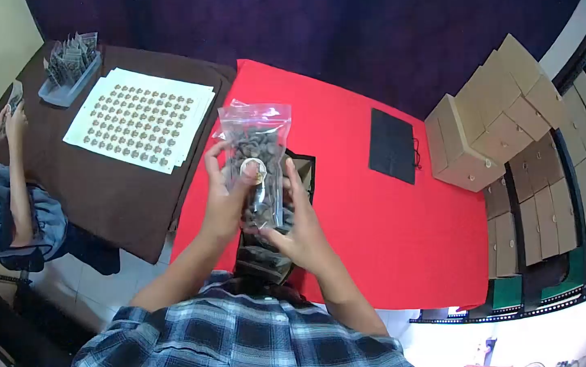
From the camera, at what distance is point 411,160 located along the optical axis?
91.6 centimetres

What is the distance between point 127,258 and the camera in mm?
1249

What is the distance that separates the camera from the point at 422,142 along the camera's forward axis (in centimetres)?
97.5

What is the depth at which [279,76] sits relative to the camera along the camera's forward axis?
896 millimetres

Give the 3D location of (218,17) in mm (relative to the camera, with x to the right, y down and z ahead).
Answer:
(-252, -594, 718)

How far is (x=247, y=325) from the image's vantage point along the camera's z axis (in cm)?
26.4

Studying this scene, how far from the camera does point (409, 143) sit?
94.8 centimetres

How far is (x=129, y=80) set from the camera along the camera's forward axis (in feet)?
2.606

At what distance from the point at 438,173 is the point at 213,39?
103.5 centimetres

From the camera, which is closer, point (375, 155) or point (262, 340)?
point (262, 340)

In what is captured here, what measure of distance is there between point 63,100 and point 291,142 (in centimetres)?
94.2

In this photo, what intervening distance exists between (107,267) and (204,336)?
1094 mm

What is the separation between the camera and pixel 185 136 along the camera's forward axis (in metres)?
0.781

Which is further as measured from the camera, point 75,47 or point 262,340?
point 75,47

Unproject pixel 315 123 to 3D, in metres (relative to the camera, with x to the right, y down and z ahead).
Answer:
(0.080, -0.205, 0.844)

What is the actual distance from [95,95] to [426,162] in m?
1.405

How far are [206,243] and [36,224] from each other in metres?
0.578

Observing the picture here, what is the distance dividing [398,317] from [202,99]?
5.842ft

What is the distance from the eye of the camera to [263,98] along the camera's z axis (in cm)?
83.9

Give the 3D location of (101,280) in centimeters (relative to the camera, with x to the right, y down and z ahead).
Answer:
(-122.6, 68.2, 119.0)
